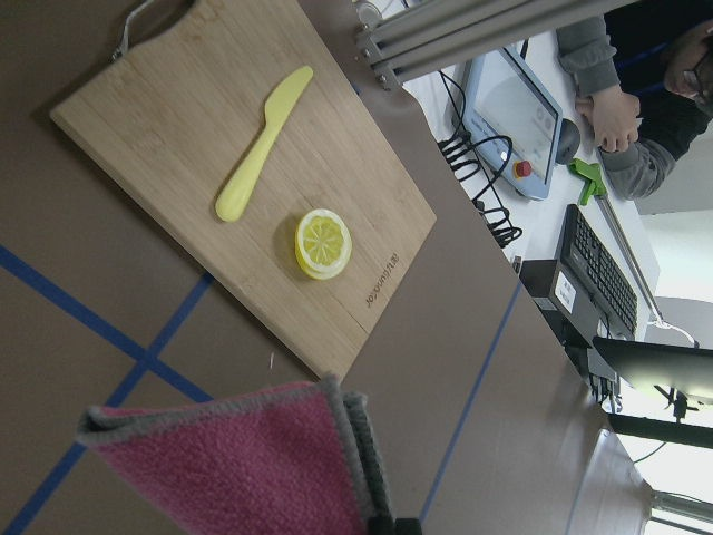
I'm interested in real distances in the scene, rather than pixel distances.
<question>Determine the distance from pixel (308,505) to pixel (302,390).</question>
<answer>36 millimetres.</answer>
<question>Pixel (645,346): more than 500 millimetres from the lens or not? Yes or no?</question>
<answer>Yes.</answer>
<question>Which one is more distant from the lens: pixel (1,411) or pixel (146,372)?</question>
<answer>Pixel (146,372).</answer>
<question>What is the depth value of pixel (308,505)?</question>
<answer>166 millimetres.</answer>
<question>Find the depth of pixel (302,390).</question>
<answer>177 millimetres.</answer>
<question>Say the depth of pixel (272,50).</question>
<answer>450 millimetres.</answer>
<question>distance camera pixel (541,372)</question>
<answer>818 millimetres.</answer>
